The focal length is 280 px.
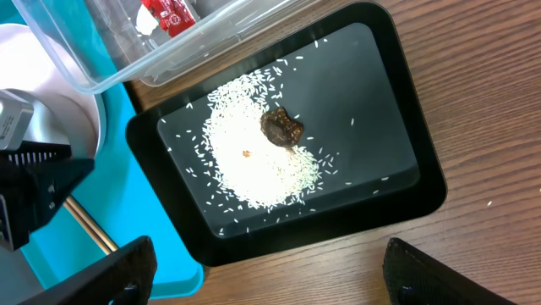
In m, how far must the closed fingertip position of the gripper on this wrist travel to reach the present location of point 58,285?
0.058

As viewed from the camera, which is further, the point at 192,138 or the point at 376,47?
the point at 192,138

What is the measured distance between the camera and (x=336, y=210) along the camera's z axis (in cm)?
29.6

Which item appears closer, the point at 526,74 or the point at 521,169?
the point at 526,74

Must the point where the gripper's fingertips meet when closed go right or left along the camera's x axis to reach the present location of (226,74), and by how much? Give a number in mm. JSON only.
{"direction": "left", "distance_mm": 40}

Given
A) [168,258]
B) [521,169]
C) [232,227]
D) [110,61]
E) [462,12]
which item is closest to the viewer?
[462,12]

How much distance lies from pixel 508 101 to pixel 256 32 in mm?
229

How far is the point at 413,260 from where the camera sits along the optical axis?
7.6 centimetres

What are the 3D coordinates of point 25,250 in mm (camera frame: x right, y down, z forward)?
(-381, 155, 427)

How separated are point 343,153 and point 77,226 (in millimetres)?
393

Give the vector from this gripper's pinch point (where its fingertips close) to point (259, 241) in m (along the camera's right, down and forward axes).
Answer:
(-0.009, 0.069, 0.223)

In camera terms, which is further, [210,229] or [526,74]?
[210,229]

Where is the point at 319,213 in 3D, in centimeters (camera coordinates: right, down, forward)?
(5.7, 6.8, 30.3)

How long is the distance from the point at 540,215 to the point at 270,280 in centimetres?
28.9

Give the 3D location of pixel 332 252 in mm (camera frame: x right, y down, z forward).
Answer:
(75, 117, 318)

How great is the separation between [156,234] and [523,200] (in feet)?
1.347

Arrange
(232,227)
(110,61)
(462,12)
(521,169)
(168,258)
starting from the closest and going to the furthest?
(462,12) → (521,169) → (110,61) → (232,227) → (168,258)

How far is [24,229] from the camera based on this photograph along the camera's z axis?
23.5 centimetres

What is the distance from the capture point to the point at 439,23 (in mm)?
227

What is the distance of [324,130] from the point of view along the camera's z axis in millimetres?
274

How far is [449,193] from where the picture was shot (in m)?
0.267

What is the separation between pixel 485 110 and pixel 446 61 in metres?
0.056

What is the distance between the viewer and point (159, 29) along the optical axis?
10.69 inches

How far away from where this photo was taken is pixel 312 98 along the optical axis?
26.7 centimetres

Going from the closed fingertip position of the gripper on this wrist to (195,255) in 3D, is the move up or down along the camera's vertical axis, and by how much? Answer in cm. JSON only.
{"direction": "down", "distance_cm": 8.4}

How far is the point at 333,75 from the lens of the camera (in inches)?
10.10

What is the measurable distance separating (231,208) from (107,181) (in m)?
0.173
